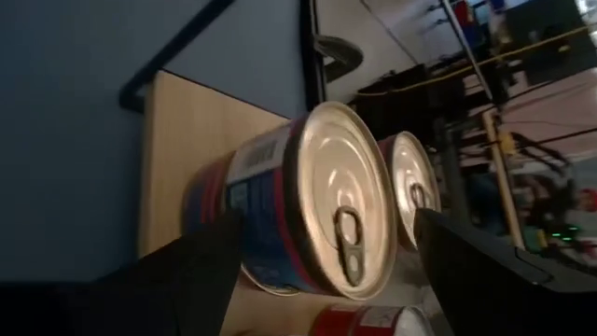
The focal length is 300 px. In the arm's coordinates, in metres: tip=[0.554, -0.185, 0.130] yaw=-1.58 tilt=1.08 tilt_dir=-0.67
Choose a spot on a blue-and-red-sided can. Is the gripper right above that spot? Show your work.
Blue-and-red-sided can: at (298, 210)
Spot straight below the gripper: (311, 225)
Gap right in the picture ≈ -0.005 m
Gap up in the picture ≈ 0.005 m
Picture right, in the arm's axes = (cos(yaw), sin(yaw)) = (cos(-1.58), sin(-1.58)) = (-0.009, -1.000)
Picture up, in the arm's axes = (-sin(yaw), cos(yaw)) = (1.000, -0.009)
Move = gap right × picture right + gap up × picture up = -0.005 × (-0.009, -1.000) + 0.005 × (1.000, -0.009) = (0.005, 0.005) m
Target = tip + move = (0.554, -0.185) + (0.005, 0.005) = (0.559, -0.180) m
Length of the move = √(0.005² + 0.005²) = 0.007 m
Lined up (within 0.02 m)? 0.007 < 0.02, so yes
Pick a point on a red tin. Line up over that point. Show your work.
Red tin: at (374, 321)
Spot straight below the gripper: (311, 225)
Gap right in the picture ≈ 0.114 m
Gap up in the picture ≈ -0.039 m
Picture right, in the arm's axes = (cos(yaw), sin(yaw)) = (cos(-1.58), sin(-1.58)) = (-0.009, -1.000)
Picture up, in the arm's axes = (-sin(yaw), cos(yaw)) = (1.000, -0.009)
Move = gap right × picture right + gap up × picture up = 0.114 × (-0.009, -1.000) + (-0.039) × (1.000, -0.009) = (-0.040, -0.114) m
Target = tip + move = (0.554, -0.185) + (-0.040, -0.114) = (0.514, -0.299) m
Length of the move = √((-0.040)² + (-0.114)²) = 0.121 m
Lined up to begin with (within 0.02 m)? 0.121 ≥ 0.02, so no
